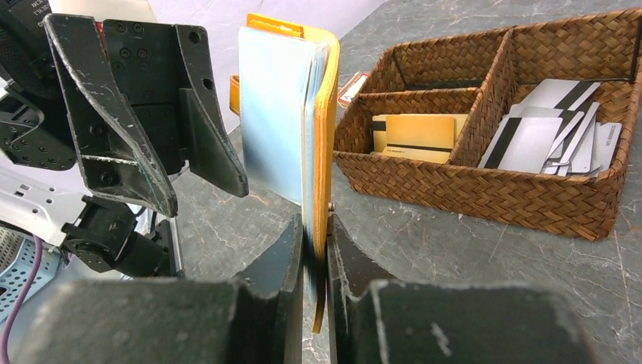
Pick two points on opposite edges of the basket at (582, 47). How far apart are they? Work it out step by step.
Actual span ≈ 27.4 cm
Opposite edges: (370, 75), (633, 128)
Apparent span = √((633 - 370)² + (128 - 75)²) = 268 px
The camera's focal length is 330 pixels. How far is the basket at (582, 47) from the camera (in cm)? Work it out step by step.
Distance = focal length × actual span / apparent span = 330 × 27.4 / 268 = 33.7 cm
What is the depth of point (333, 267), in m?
0.091
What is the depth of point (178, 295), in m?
0.033
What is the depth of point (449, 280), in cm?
29.5
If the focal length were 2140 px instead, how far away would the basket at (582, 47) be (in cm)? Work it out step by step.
Distance = focal length × actual span / apparent span = 2140 × 27.4 / 268 = 218.8 cm
